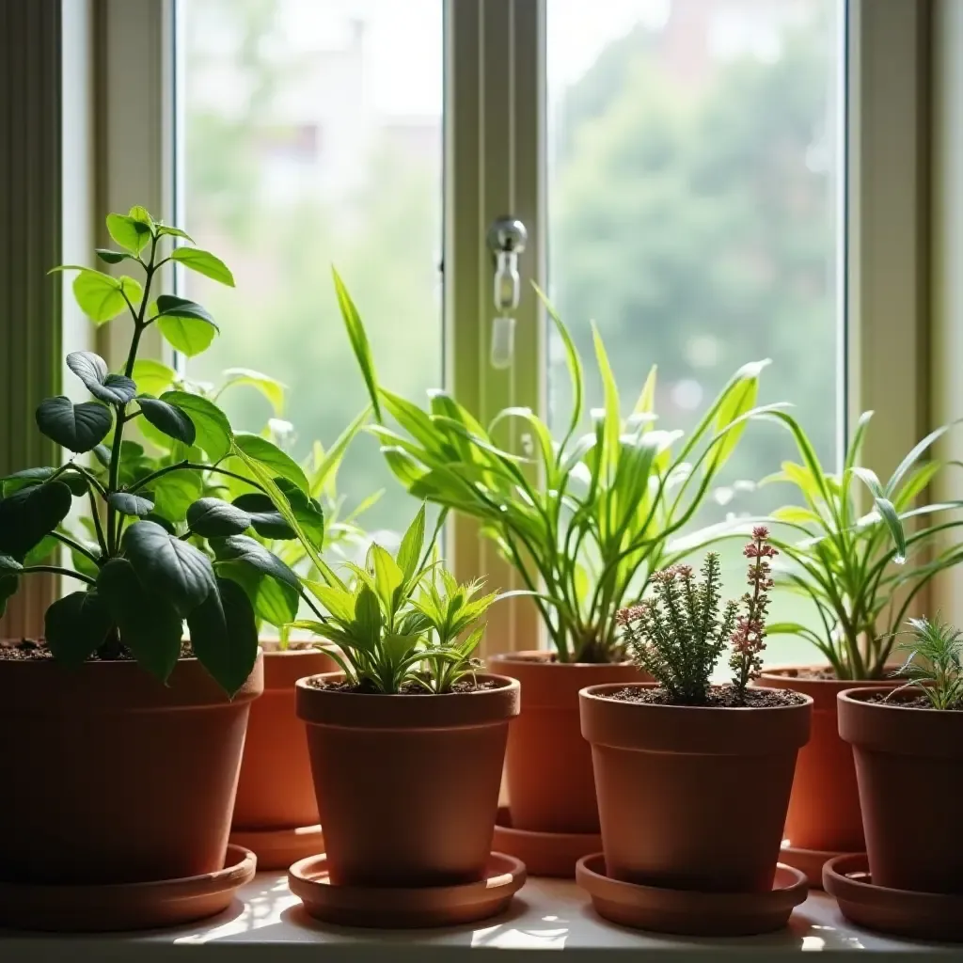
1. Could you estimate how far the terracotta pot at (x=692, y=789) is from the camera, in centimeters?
It's about 103.6 centimeters away.
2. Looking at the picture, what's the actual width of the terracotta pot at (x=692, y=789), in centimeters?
Somewhere near 12.2 centimeters.
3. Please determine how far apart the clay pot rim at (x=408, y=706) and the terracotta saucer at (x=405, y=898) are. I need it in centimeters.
About 11.6 centimeters.
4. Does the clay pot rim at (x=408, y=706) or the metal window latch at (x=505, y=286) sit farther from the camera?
The metal window latch is further.
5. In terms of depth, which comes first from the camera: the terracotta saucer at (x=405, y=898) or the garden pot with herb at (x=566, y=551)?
The terracotta saucer.
